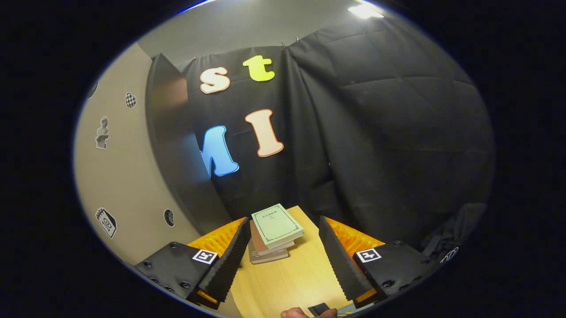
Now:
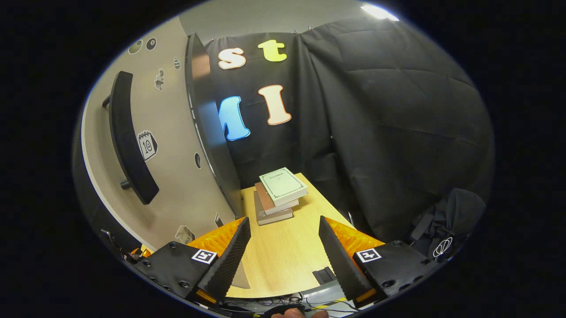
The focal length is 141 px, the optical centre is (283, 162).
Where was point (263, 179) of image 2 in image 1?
[255, 218]
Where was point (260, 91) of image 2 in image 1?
[247, 118]
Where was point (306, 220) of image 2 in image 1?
[302, 259]
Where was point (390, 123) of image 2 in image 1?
[394, 144]
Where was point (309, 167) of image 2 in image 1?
[307, 197]
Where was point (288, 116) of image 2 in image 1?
[280, 146]
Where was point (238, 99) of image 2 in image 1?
[222, 129]
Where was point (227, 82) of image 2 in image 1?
[210, 109]
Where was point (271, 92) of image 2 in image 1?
[259, 118]
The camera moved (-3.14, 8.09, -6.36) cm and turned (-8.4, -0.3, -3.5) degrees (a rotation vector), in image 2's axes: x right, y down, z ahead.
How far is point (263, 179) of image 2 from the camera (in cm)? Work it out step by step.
In image 1: (255, 218)
Lens distortion: too large to triangulate
Depth: about 59.0 cm
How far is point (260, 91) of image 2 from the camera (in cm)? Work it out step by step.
In image 1: (247, 118)
Lens distortion: too large to triangulate
Depth: about 64.5 cm
